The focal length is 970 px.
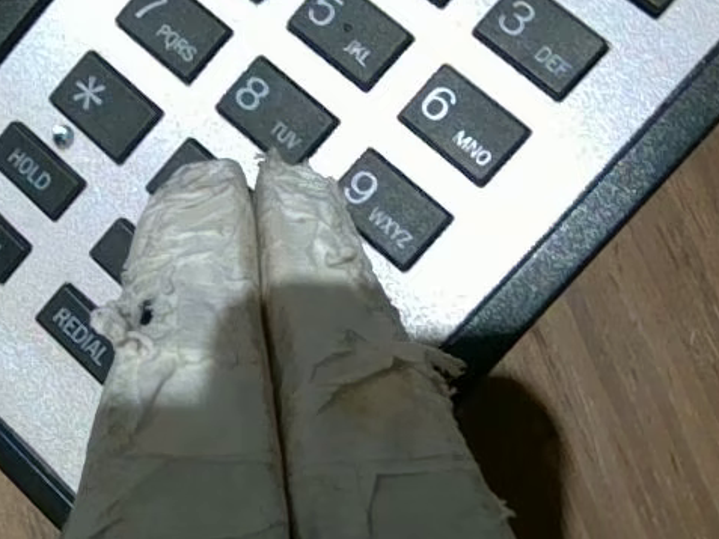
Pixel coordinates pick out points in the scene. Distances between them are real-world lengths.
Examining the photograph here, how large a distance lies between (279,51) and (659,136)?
2.05 inches

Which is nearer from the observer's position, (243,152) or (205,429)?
(205,429)

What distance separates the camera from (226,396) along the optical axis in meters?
0.083

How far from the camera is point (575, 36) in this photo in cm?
13.7

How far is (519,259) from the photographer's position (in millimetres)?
137

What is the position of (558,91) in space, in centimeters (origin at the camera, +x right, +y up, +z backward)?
(2.5, 2.4, -13.7)

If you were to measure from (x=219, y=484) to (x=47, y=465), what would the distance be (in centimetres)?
7.2

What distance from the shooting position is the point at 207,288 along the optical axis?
0.302 ft

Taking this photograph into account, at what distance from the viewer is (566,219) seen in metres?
0.137

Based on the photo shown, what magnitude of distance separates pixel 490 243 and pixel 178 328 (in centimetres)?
6.0

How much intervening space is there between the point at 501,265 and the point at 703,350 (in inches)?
2.43

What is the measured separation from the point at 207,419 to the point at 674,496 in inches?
4.75

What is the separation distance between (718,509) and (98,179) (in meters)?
0.118

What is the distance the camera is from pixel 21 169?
140 millimetres

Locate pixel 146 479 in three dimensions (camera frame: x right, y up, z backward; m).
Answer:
(-0.017, -0.017, -0.076)

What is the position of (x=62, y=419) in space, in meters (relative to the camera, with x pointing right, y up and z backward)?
(-0.044, -0.022, -0.139)

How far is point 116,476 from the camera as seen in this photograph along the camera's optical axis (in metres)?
0.077

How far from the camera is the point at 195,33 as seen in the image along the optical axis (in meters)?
0.139

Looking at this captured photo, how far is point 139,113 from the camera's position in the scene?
13.9 cm
